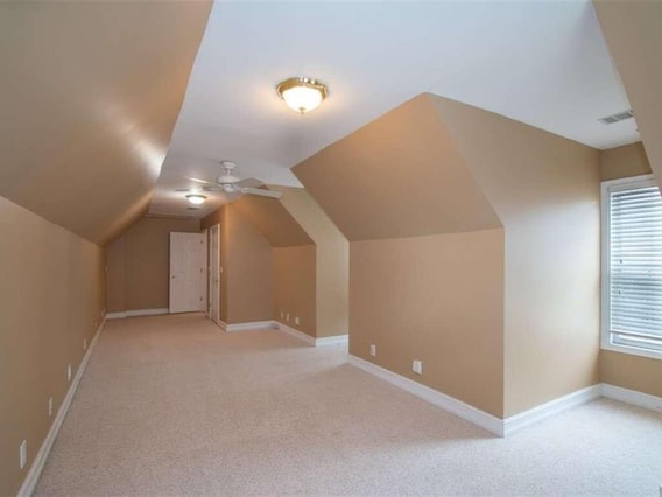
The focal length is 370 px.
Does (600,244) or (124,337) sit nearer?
(600,244)

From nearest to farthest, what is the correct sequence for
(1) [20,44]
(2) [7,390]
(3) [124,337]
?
(1) [20,44] < (2) [7,390] < (3) [124,337]

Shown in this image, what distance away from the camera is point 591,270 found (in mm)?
3759

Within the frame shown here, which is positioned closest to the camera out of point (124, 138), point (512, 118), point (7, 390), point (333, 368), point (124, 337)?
point (7, 390)

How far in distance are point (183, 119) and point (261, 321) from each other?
518cm

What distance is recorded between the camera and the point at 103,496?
7.25 ft

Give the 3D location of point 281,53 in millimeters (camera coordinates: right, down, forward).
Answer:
(-277, -1085, 2044)

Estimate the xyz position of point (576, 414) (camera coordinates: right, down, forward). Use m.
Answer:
(2.26, 1.53, 3.43)

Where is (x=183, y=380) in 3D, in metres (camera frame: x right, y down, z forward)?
(-1.71, 1.53, 4.25)

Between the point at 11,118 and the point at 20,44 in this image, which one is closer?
the point at 20,44

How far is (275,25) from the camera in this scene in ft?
5.93

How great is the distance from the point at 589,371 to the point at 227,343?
16.2 ft

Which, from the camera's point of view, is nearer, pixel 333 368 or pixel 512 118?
pixel 512 118

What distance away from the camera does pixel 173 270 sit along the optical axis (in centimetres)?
915

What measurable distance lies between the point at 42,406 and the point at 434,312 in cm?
329

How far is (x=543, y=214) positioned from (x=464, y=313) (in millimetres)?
1133

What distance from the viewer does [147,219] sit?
29.9 ft

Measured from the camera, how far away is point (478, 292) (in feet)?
10.7

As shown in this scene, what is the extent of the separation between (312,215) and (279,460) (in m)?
4.00

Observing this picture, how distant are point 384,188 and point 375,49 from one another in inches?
65.5

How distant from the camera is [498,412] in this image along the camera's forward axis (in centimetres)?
307

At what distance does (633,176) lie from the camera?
141 inches

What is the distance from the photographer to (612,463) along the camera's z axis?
2637 millimetres
